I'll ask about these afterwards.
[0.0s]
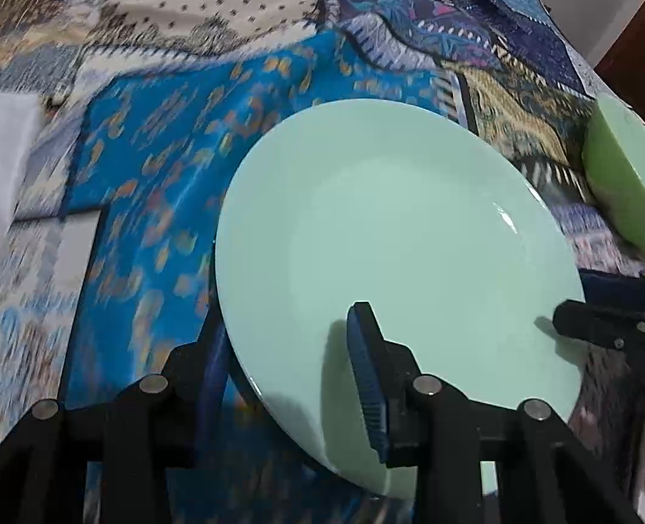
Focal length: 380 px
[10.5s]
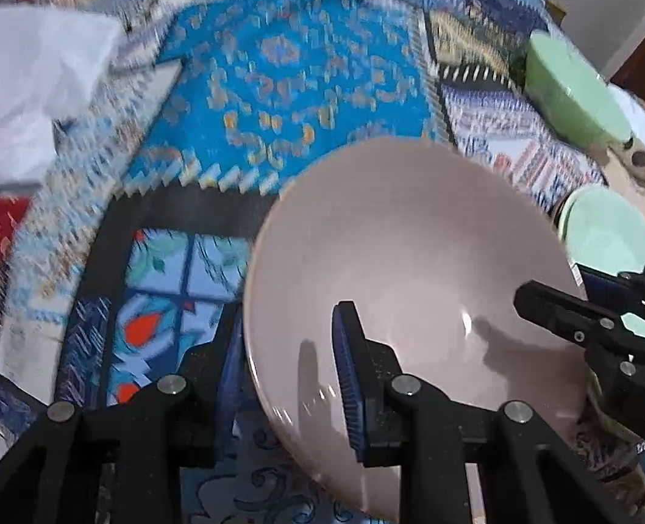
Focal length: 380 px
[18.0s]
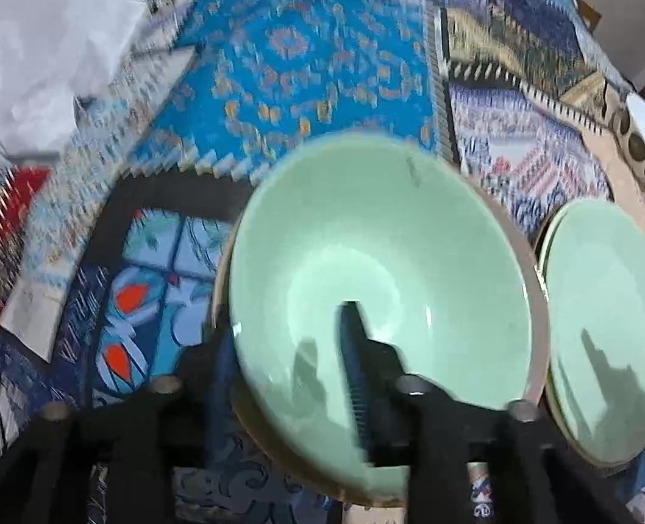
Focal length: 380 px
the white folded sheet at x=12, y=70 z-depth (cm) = 31.5
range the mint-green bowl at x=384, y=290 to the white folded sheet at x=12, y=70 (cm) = 52.1
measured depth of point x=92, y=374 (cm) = 15.6
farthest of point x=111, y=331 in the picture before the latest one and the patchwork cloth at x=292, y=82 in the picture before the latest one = patchwork cloth at x=292, y=82 in the picture before the latest one
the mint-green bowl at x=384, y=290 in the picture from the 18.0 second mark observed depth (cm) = 17.4
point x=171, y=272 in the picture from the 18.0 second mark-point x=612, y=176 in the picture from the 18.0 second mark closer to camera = point x=171, y=272 in the picture from the 18.0 second mark
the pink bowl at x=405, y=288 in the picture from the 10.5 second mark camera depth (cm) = 16.7
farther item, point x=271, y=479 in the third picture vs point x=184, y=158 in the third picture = point x=184, y=158 in the third picture
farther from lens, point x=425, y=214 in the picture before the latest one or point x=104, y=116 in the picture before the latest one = point x=104, y=116 in the picture before the latest one
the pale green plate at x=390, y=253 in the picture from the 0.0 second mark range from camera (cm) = 15.1
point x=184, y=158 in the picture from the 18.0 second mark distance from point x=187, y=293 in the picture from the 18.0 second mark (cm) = 7.6
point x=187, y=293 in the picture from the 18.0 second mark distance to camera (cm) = 16.9
